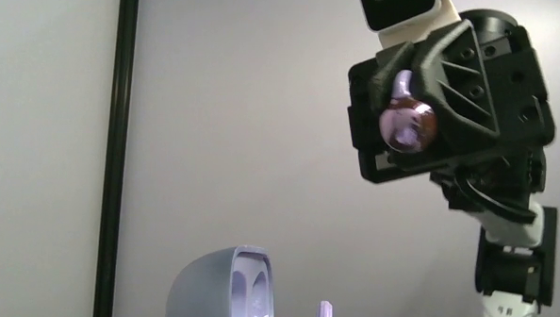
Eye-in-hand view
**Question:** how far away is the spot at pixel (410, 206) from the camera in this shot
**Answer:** Looks like 75.9 centimetres.

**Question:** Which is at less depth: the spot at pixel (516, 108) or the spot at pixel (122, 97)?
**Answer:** It's the spot at pixel (516, 108).

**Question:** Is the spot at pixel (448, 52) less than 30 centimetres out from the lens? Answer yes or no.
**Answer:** yes

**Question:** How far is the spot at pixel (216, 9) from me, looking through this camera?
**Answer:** The depth is 94.6 centimetres.

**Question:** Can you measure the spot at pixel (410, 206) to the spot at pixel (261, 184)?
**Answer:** Best guess: 30.9 centimetres.

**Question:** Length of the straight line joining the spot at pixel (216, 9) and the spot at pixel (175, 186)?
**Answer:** I'd say 40.5 centimetres.

